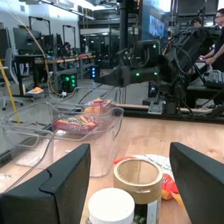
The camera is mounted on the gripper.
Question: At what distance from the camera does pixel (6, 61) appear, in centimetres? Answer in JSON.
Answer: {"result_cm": 351.3}

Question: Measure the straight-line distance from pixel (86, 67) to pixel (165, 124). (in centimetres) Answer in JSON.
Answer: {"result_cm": 458.4}

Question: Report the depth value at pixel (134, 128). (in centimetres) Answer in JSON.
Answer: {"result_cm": 66.4}

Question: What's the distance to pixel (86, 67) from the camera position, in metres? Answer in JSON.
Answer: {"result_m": 5.050}

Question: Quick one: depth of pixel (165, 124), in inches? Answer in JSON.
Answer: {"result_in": 27.3}

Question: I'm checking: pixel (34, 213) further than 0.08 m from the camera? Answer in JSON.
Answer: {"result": false}

